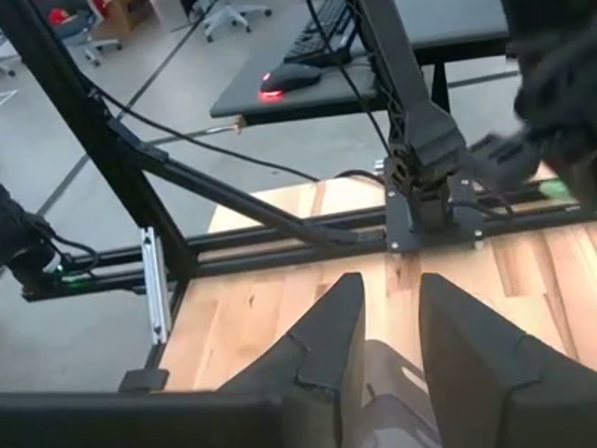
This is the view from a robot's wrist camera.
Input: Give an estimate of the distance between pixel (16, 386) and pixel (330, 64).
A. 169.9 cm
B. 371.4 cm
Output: A
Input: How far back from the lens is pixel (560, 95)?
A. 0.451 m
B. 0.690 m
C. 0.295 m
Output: C
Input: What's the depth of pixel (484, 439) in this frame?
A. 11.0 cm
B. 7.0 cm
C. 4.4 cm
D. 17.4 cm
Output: B
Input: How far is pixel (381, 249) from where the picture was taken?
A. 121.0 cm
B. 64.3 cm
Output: B
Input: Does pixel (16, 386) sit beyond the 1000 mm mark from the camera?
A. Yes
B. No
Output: A
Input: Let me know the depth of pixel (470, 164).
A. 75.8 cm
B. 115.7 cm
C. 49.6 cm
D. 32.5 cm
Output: D
